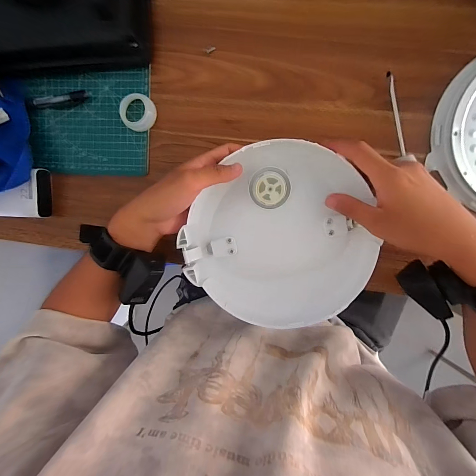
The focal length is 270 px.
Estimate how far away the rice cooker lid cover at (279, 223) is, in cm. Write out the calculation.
Edge pixels: (176, 241), (383, 242)
Real size across the view: about 23.2 cm
Apparent size = sqrt((383 - 176)^2 + (242 - 241)^2) = 207 px
Depth = focal length * real size / apparent size = 270 * 23.2 / 207 = 30.3 cm
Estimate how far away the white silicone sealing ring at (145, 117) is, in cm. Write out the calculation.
Edge pixels: (137, 93), (137, 132)
Real size across the view: about 5.1 cm
Apparent size = 132 - 93 = 39 px
Depth = focal length * real size / apparent size = 270 * 5.1 / 39 = 35.3 cm
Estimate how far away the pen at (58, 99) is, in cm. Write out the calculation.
Edge pixels: (28, 106), (89, 96)
Real size across the view: about 8.3 cm
Apparent size = sqrt((89 - 28)^2 + (106 - 96)^2) = 62 px
Depth = focal length * real size / apparent size = 270 * 8.3 / 62 = 36.1 cm
